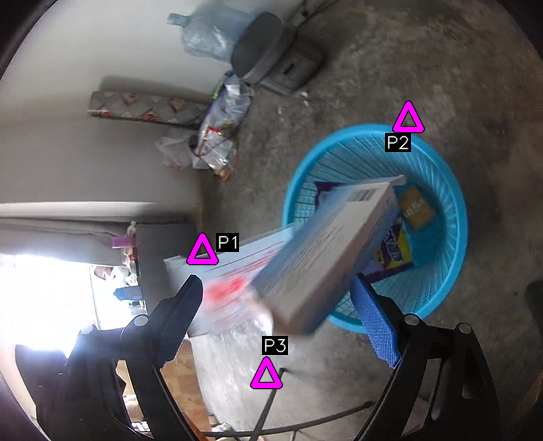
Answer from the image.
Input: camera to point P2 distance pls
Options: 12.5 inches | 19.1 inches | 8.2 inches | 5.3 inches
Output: 12.5 inches
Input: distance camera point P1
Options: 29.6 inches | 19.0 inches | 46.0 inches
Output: 46.0 inches
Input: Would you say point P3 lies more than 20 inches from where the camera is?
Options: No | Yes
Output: Yes
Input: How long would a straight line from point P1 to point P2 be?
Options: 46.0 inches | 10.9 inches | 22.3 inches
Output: 46.0 inches
